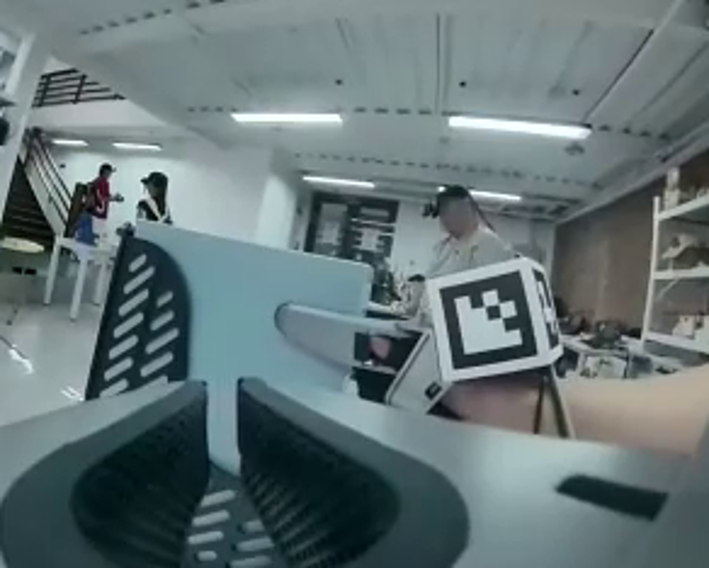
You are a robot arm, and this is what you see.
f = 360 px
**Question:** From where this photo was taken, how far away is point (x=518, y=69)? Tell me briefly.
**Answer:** The estimated depth of point (x=518, y=69) from the camera is 9.1 feet.

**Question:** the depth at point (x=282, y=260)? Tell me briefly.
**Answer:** The range from the camera to point (x=282, y=260) is 1.0 feet.

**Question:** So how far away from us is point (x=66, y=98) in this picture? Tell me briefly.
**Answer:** The distance from the camera to point (x=66, y=98) is 11.6 feet.

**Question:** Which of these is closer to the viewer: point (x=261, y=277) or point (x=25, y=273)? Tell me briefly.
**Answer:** From the camera's viewpoint, the closer of point (x=261, y=277) and point (x=25, y=273) is point (x=261, y=277).

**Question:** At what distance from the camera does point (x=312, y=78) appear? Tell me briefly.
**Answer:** Point (x=312, y=78) sits 10.7 feet from the camera.

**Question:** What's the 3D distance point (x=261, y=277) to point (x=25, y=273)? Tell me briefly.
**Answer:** The distance separating point (x=261, y=277) and point (x=25, y=273) is roughly 12.6 feet.

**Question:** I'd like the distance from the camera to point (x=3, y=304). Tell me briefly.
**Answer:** The z-distance from the camera to point (x=3, y=304) is 7.9 feet.

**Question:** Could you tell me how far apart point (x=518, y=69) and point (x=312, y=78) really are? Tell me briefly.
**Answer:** Taking depth into account, point (x=518, y=69) and point (x=312, y=78) are 6.1 feet apart.

